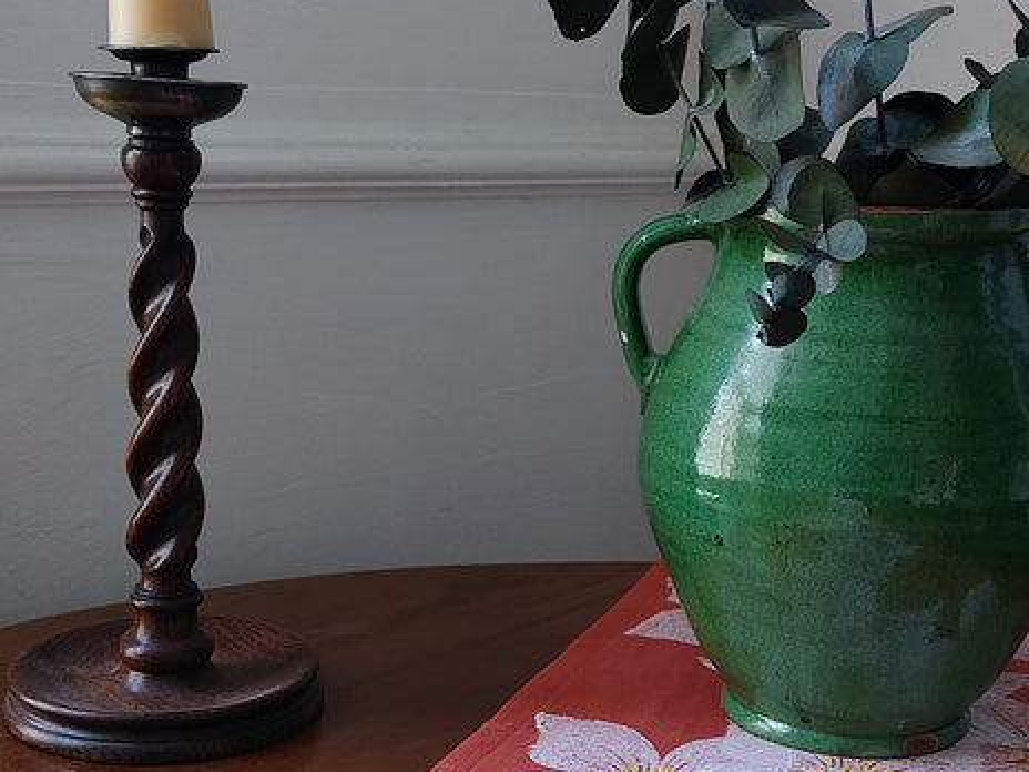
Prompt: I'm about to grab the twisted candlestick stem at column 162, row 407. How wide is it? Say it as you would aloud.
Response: three centimetres

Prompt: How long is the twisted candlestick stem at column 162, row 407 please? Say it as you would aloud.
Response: twenty-eight centimetres

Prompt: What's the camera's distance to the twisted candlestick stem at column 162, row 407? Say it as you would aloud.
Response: one hundred twenty-eight centimetres

